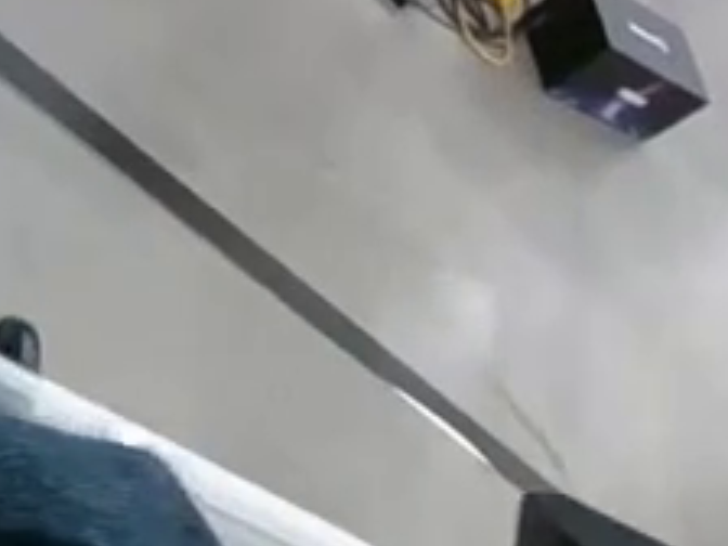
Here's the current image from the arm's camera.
What is the distance between the camera and pixel (x=567, y=186)? Report lengths in meters. Answer in JSON.
Answer:
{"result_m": 2.87}
Compute the depth of pixel (x=339, y=359) in camera coordinates. Report lengths in meters. Answer in JSON.
Answer:
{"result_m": 1.97}
Judging by depth only, is pixel (x=583, y=164) nearer to the viewer than pixel (x=102, y=63)? Answer in JSON.
Answer:
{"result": false}
Would you say pixel (x=524, y=407) is behind pixel (x=316, y=323), depth-wise, from the camera's view? Answer in JSON.
Answer:
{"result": true}
Depth to pixel (x=459, y=92), please. Report lengths in meters. Answer in JSON.
Answer:
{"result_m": 2.71}
